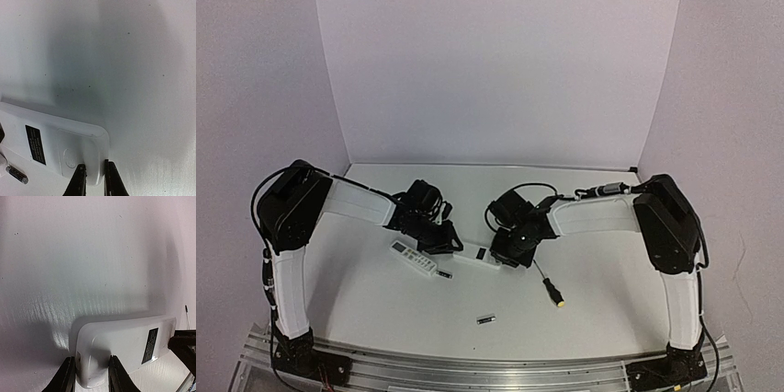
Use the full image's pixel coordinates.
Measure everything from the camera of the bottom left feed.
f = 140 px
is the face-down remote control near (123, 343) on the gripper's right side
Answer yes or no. yes
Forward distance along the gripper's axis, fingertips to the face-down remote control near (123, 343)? 0.011 m
